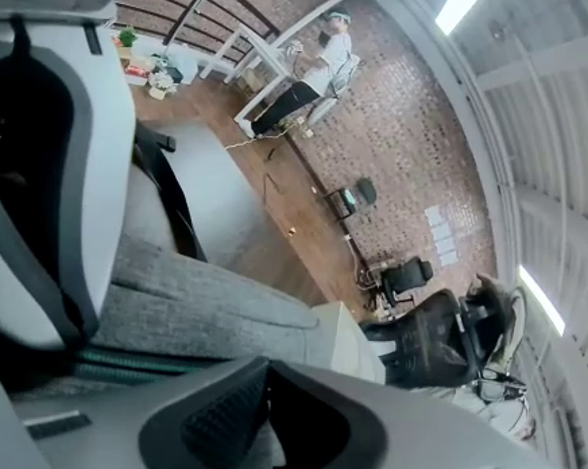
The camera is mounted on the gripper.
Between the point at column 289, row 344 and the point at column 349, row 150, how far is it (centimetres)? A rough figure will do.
approx. 319 cm

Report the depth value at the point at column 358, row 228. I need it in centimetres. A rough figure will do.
approx. 339 cm

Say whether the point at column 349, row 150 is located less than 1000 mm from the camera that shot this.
no

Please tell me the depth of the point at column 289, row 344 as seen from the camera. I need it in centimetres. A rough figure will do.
approx. 14 cm

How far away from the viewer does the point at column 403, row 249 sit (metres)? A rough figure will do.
approx. 3.27 m

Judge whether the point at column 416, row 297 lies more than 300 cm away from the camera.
yes

